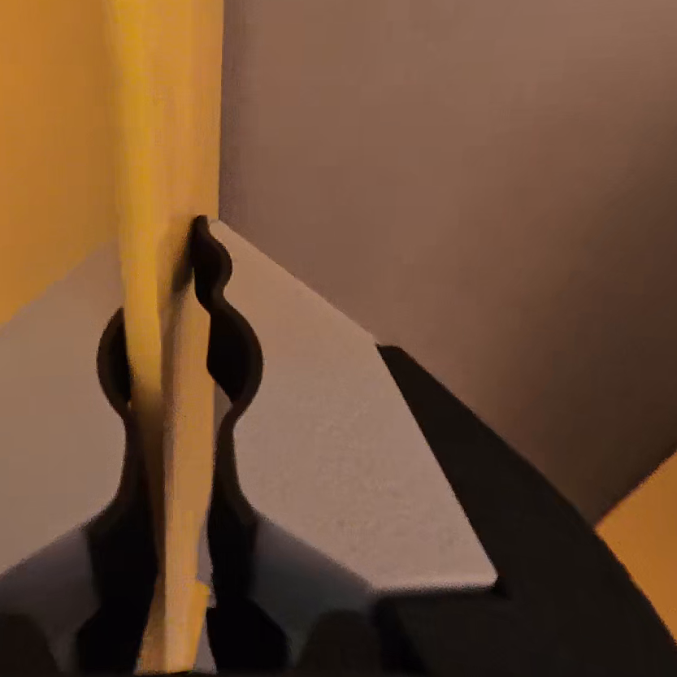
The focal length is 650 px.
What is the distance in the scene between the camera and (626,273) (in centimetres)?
19.9

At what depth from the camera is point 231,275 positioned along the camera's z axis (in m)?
0.108

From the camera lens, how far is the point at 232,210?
0.195 meters

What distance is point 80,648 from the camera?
14.4cm

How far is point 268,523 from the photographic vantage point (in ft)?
0.236

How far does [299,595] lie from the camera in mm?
73

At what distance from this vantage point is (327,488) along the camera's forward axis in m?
0.077

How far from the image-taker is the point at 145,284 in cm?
9.7
